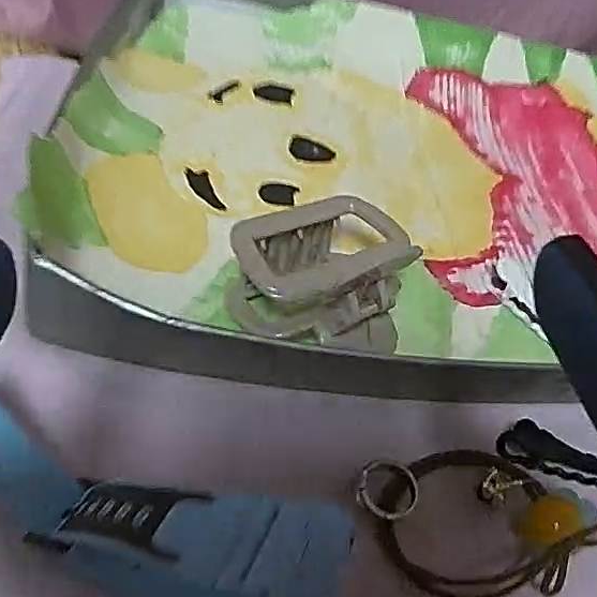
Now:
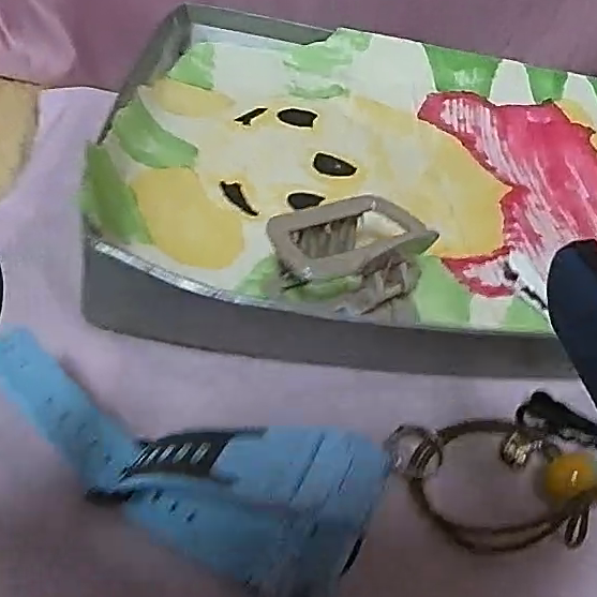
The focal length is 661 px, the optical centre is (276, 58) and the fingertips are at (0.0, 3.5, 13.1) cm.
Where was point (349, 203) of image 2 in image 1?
[325, 204]
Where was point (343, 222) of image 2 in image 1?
[317, 226]
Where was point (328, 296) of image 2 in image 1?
[297, 310]
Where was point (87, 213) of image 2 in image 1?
[28, 229]
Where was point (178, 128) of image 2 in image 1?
[143, 106]
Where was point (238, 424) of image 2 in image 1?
[186, 484]
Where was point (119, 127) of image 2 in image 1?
[74, 111]
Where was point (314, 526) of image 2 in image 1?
out of view
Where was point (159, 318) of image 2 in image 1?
[108, 339]
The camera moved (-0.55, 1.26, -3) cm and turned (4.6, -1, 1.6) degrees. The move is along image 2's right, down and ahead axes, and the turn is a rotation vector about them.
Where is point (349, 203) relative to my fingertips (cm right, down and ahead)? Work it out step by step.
Same point in image 1: (325, 204)
Lens distortion: small
Corrected for the turn = (325, 204) rotated by (-4.6, 1, -1.6) degrees = (343, 259)
Disparity in y = 259 − 203 = 56 px
Pixels from centre = 259 − 58 = 201 px
Depth = (focal length × move down − pixels from centre × move ahead) / disparity = (661 × 1.26 − 201 × (-3)) / 56 = (832.86 − (-603)) / 56 = 1435.86 / 56 = 25.6 cm
Right of the camera = (x − centre x) × depth / focal length = (349 − 276) × 25.6 / 661 = 2.8 cm
Down from the camera = (y − centre y) × depth / focal length = (203 − 58) × 25.6 / 661 = 5.6 cm
Offset = (right, down, depth) − fingertips = (2.8, 5.6, 25.6) − (0.0, 3.5, 13.1) = (2.8, 2.1, 12.5) cm
If I closed now, would that point be between the fingertips? no
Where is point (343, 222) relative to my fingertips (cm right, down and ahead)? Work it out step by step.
Same point in image 1: (317, 226)
Lens distortion: small
Corrected for the turn = (317, 226) rotated by (-4.6, 1, -1.6) degrees = (335, 283)
Disparity in y = 283 − 222 = 61 px
Pixels from centre = 283 − 58 = 225 px
Depth = (focal length × move down − pixels from centre × move ahead) / disparity = (661 × 1.26 − 225 × (-3)) / 61 = (832.86 − (-675)) / 61 = 1507.86 / 61 = 24.7 cm
Right of the camera ≈ 2.6 cm
Down from the camera ≈ 6.3 cm
Offset = (right, down, depth) − fingertips = (2.6, 6.3, 24.7) − (0.0, 3.5, 13.1) = (2.6, 2.8, 11.6) cm
If I closed now, would that point be between the fingertips? no
